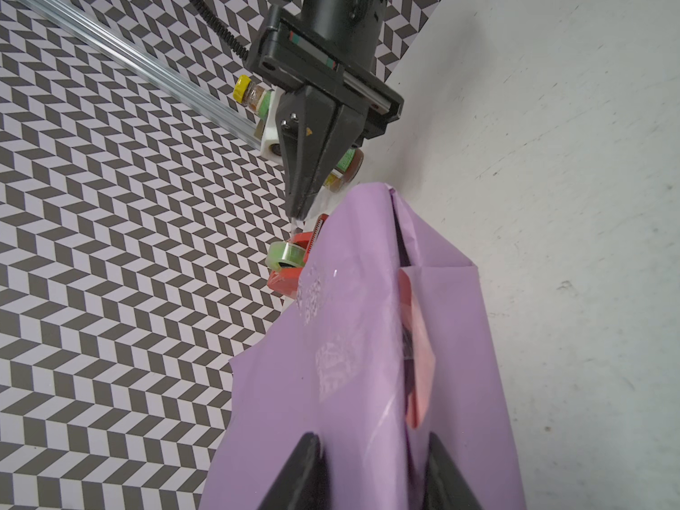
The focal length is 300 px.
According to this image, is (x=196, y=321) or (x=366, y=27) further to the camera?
(x=196, y=321)

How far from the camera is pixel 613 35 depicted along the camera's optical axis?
0.155m

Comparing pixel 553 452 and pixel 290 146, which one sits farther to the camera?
pixel 290 146

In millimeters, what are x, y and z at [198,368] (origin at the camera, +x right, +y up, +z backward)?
(-219, -168, -479)

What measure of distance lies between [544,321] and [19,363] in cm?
56.0

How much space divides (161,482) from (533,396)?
0.478m

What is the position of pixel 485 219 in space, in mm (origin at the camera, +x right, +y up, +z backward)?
(90, 20, -181)

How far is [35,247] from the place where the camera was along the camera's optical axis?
45.1cm

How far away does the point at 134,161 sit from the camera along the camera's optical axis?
0.586 meters

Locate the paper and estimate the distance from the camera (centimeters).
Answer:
[344, 402], 8.8 centimeters

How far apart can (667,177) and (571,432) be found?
0.318 feet

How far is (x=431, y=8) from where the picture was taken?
534 mm

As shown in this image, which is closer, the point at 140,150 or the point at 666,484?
the point at 666,484

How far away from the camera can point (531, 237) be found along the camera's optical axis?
0.148 m

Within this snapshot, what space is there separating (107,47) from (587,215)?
2.794 feet

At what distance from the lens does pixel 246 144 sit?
745 mm

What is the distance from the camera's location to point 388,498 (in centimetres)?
6.6

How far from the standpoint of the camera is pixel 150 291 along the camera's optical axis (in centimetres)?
49.8
